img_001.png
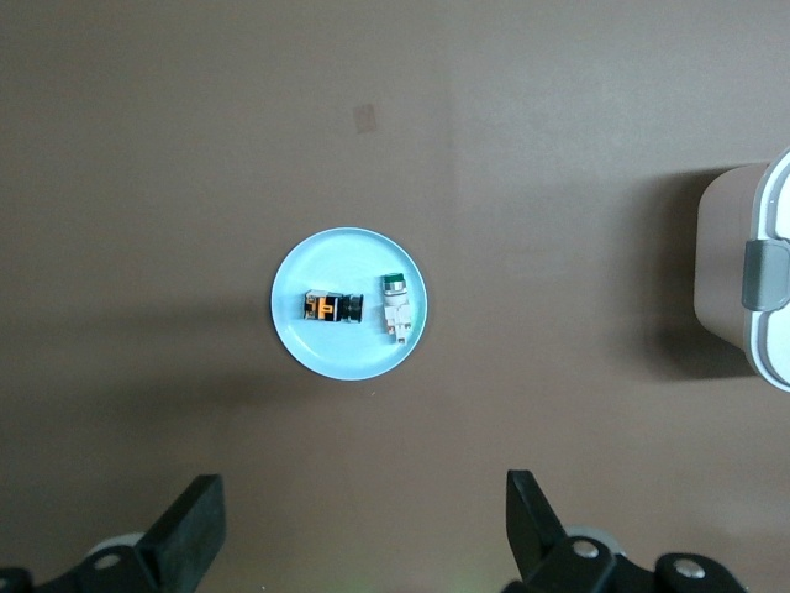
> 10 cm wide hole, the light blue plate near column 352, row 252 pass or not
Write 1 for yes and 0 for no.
0
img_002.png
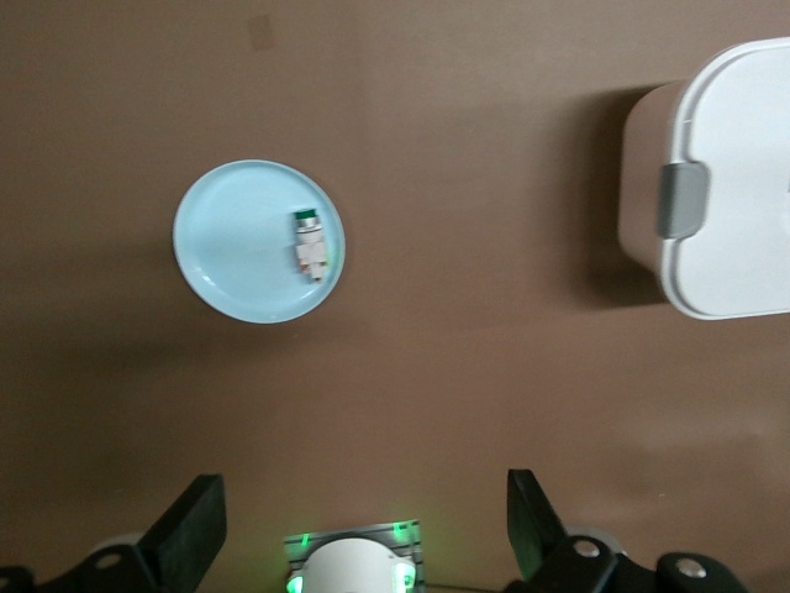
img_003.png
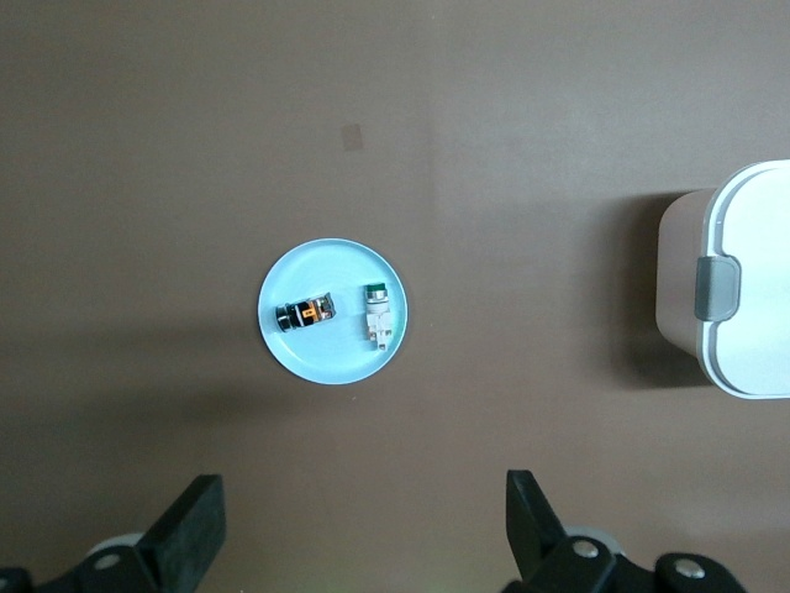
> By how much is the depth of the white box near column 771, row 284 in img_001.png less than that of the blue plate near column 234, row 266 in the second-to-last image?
12.5 cm
